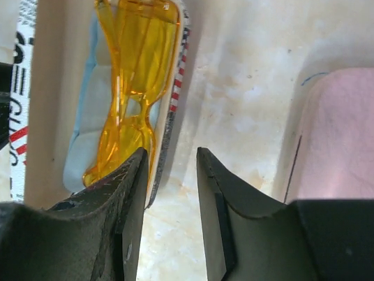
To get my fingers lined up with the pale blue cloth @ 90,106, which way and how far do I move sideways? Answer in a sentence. To be in line with the pale blue cloth @ 90,106, the fingertips should slide 5.7 cm left.
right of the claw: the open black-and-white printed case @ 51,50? no
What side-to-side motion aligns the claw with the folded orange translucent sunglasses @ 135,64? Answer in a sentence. I need to move sideways to line up with the folded orange translucent sunglasses @ 135,64, and the move is 2.5 cm left.
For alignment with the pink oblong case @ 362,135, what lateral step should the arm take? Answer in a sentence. The lateral shift required before the jaws line up with the pink oblong case @ 362,135 is 9.5 cm right.
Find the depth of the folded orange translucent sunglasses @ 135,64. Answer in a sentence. The camera depth at the folded orange translucent sunglasses @ 135,64 is 17.5 cm.
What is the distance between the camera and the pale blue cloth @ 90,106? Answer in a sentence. The z-distance from the camera to the pale blue cloth @ 90,106 is 18.3 cm.
